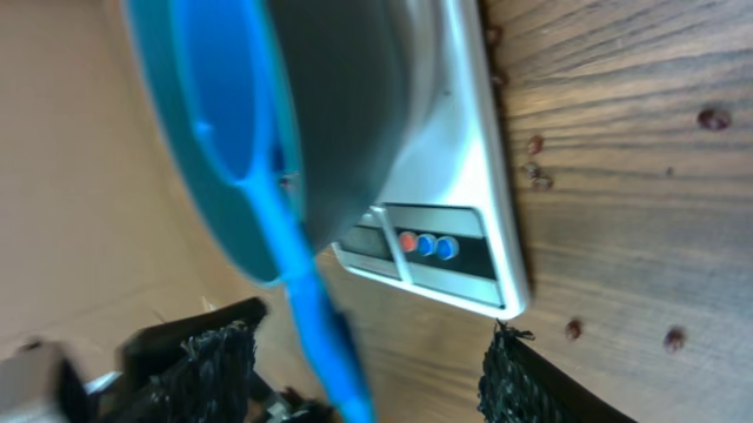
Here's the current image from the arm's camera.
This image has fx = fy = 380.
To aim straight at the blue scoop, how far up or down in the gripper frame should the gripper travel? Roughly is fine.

3 in up

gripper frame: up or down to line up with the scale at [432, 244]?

down

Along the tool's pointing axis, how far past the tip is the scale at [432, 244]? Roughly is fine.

4 in

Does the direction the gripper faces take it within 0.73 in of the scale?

no

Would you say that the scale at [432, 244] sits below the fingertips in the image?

no

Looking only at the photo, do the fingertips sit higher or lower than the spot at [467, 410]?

higher

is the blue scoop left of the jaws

yes

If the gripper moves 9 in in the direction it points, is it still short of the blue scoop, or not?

no

